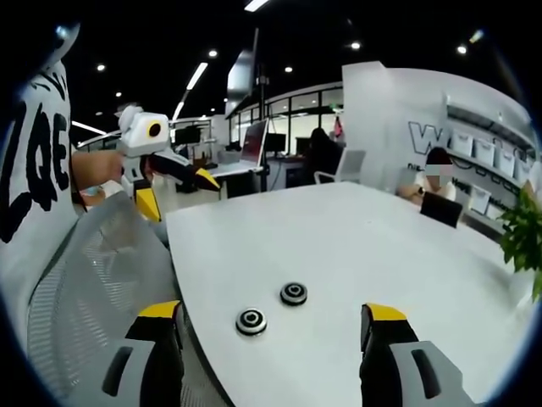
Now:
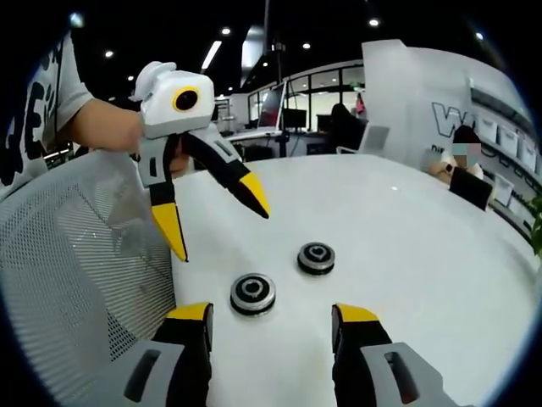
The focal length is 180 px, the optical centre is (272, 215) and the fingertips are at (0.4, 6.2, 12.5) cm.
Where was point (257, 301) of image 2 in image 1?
[255, 326]
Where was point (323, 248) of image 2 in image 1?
[299, 286]
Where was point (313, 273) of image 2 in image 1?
[292, 304]
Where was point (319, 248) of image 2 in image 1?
[296, 287]
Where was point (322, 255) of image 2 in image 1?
[297, 292]
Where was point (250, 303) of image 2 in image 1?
[250, 328]
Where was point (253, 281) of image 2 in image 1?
[251, 313]
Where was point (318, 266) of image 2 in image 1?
[295, 300]
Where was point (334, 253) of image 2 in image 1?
[306, 290]
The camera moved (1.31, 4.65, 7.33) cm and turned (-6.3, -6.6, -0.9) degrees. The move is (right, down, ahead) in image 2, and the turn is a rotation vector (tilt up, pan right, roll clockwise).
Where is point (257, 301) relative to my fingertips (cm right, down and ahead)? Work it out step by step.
In image 1: (255, 326)
Lens distortion: too large to triangulate
Depth by eye ≈ 14.2 cm
Right of the camera ≈ -1.3 cm
Down from the camera ≈ 7.4 cm
Offset = (right, down, depth) - fingertips = (-1.3, 7.4, 14.2) - (0.4, 6.2, 12.5) = (-1.7, 1.2, 1.7) cm
Would the fingertips close on that exact spot? no
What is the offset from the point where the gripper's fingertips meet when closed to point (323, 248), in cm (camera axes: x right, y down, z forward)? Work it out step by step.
In image 1: (299, 286)
Lens distortion: too large to triangulate
Depth by eye ≈ 20.4 cm
Right of the camera ≈ 6.0 cm
Down from the camera ≈ 3.8 cm
Offset = (right, down, depth) - fingertips = (6.0, 3.8, 20.4) - (0.4, 6.2, 12.5) = (5.6, -2.4, 7.9) cm
Would the fingertips close on that exact spot? no
